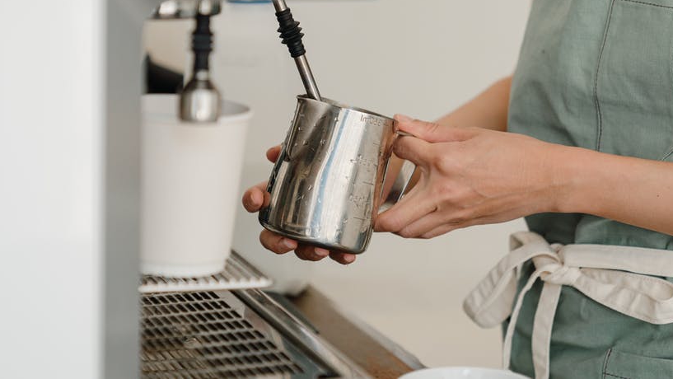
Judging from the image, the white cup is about 12 cm long.
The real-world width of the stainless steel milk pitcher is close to 8 cm.
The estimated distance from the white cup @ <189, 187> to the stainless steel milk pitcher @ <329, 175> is 10 cm.
